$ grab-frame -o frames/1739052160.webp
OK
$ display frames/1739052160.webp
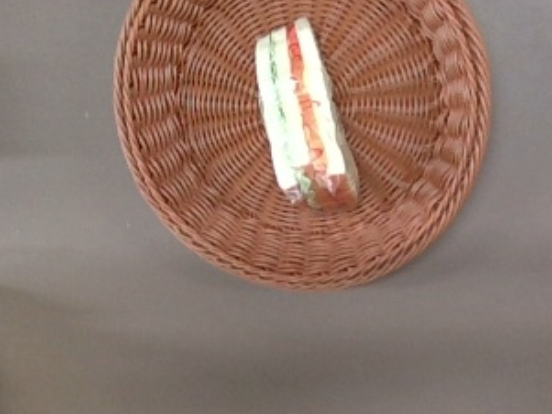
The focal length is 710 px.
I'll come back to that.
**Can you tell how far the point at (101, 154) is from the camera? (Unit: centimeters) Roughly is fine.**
66cm

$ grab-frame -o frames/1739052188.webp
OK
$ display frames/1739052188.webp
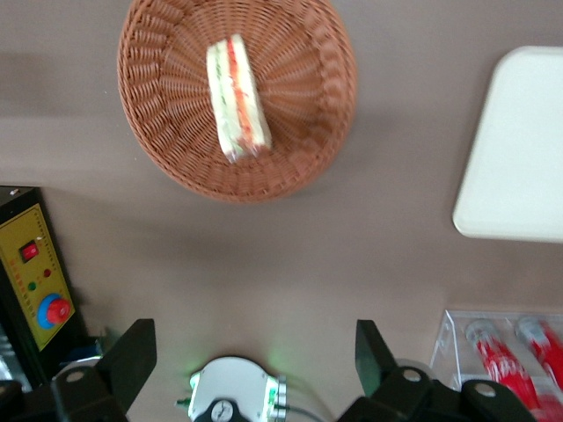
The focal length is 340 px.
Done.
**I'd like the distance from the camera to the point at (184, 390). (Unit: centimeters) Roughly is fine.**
76cm

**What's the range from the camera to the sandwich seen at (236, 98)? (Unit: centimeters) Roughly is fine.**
38cm

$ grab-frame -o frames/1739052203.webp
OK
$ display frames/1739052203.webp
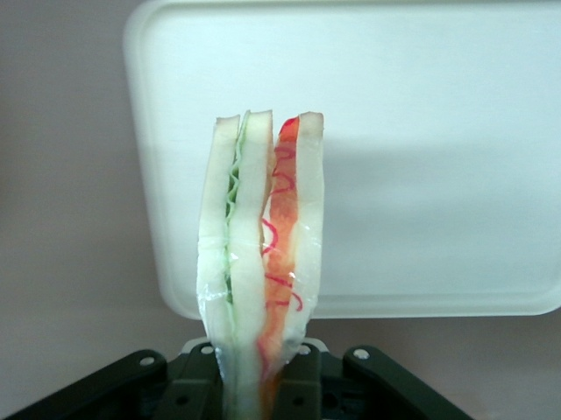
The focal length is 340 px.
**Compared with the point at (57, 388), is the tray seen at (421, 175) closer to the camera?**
yes

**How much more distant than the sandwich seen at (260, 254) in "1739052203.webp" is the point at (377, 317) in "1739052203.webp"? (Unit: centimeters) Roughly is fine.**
22cm

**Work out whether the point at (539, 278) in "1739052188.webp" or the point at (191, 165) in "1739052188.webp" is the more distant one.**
the point at (539, 278) in "1739052188.webp"

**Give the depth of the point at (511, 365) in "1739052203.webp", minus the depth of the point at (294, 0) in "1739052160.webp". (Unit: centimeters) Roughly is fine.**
-25cm

